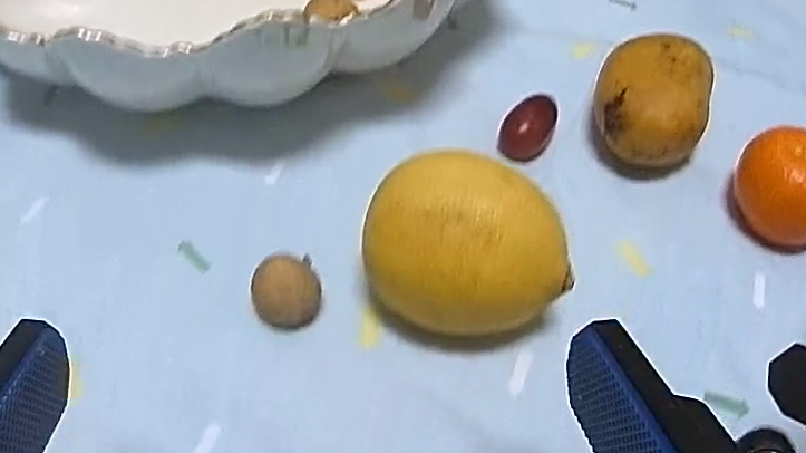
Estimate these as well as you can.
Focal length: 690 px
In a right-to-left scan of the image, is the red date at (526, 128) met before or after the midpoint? before
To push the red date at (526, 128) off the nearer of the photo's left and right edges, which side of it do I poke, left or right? left
